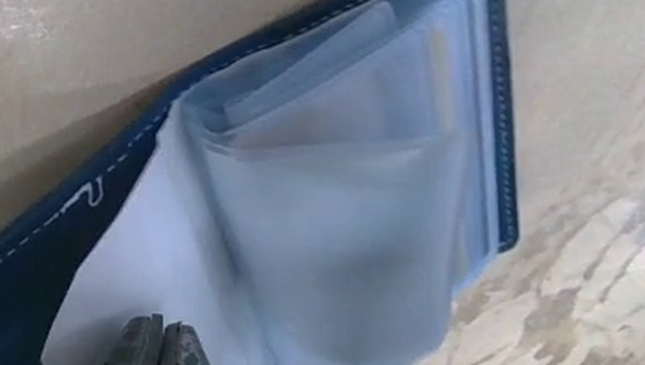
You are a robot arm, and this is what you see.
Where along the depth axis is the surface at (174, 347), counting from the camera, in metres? 0.123 m
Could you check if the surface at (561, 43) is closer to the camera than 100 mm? no
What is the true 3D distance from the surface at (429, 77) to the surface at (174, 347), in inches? 3.4 in
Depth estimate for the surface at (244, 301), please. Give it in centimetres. 18.1 cm
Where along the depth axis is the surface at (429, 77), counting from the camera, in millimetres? 176 mm
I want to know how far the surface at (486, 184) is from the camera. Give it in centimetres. 21.9 cm
